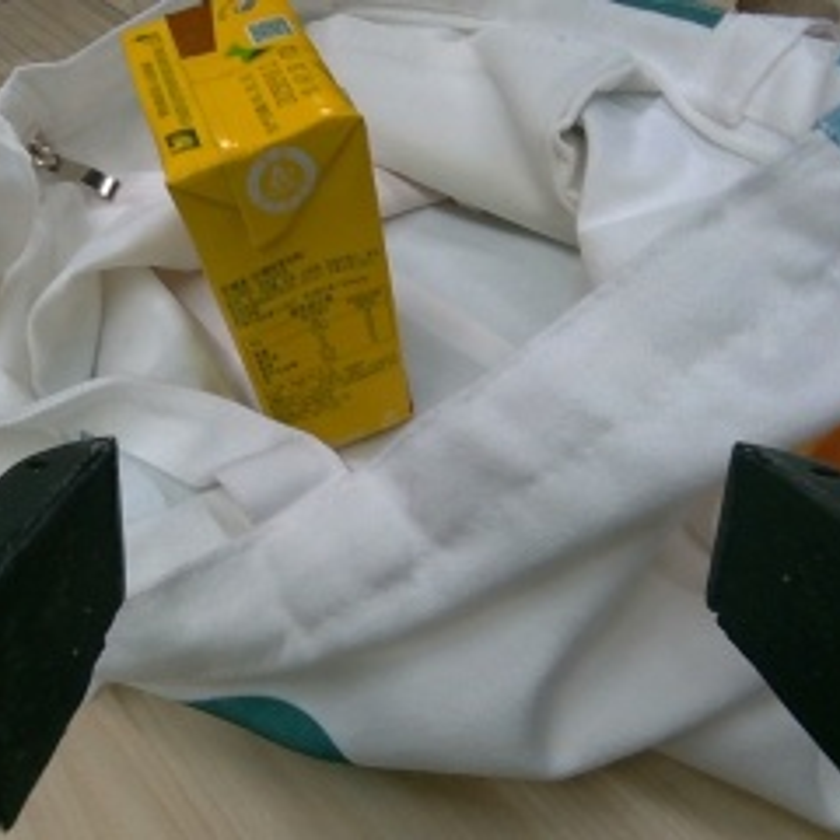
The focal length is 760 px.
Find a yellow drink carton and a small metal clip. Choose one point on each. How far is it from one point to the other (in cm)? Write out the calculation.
Yellow drink carton: at (253, 117), depth ≈ 15.1 cm
Small metal clip: at (99, 176), depth ≈ 28.7 cm
Gap in the image plane ≈ 8.1 cm
Depth gap = 28.7 - 15.1 = 13.6 cm
Distance = √(gap in the image plane² + depth gap²) = √(8.1² + 13.6²) = 15.8 cm
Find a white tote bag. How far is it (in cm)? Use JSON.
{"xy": [691, 281], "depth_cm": 14.3}
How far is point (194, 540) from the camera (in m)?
0.17
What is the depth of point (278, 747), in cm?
17.9
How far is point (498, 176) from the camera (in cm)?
26.6
